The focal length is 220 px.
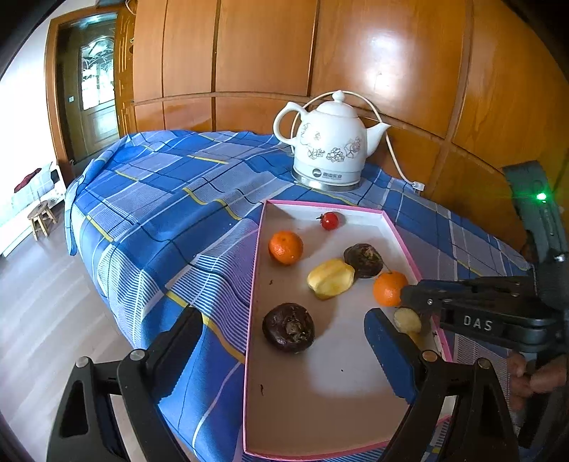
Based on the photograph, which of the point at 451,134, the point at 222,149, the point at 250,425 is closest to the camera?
the point at 250,425

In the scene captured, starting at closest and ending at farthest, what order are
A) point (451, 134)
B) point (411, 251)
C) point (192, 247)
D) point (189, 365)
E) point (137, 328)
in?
point (189, 365)
point (137, 328)
point (192, 247)
point (411, 251)
point (451, 134)

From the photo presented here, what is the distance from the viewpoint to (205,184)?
1.232ft

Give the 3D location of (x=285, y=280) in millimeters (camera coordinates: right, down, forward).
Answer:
(3, 36, 240)

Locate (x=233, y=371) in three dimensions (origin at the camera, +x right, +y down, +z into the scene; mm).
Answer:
(-43, 106, 164)

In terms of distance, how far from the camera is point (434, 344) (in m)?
0.17

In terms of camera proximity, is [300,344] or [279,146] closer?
[300,344]

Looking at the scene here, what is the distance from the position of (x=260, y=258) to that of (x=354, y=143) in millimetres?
275

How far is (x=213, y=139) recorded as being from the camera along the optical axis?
0.64m

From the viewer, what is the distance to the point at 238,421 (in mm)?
132

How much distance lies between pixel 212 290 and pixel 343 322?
0.440 feet

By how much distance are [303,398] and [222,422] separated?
0.07 metres

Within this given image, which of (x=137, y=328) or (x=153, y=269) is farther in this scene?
(x=153, y=269)

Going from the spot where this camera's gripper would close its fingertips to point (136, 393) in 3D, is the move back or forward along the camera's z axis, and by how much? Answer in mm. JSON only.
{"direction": "back", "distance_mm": 85}

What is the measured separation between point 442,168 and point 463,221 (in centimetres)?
14.4

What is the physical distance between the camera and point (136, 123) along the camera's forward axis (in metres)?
0.96

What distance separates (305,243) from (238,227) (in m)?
0.09

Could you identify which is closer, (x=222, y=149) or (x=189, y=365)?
(x=189, y=365)

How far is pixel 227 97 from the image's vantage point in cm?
61.7

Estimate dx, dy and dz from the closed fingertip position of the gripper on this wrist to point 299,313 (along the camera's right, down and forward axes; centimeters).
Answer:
(1.5, 2.2, 5.3)

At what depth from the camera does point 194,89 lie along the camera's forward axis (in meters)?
0.65

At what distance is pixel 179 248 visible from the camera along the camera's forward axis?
24.7 cm

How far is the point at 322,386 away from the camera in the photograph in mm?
157

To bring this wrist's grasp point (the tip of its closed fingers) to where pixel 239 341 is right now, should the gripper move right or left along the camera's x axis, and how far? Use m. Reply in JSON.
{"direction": "left", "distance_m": 0.039}

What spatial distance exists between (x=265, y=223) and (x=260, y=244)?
4.5cm

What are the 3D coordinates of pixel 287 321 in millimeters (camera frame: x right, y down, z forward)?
(4, 62, 177)

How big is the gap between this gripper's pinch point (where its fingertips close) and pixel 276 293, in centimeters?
9.8
